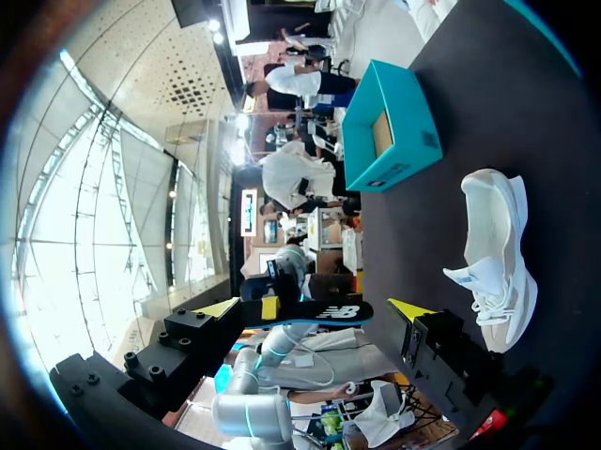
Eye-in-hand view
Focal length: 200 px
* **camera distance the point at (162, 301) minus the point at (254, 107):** -1.35 m
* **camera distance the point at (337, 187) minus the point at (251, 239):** -5.85 m
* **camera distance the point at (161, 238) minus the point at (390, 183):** 3.83 m
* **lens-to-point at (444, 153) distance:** 0.36 m
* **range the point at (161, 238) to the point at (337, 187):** 5.39 m
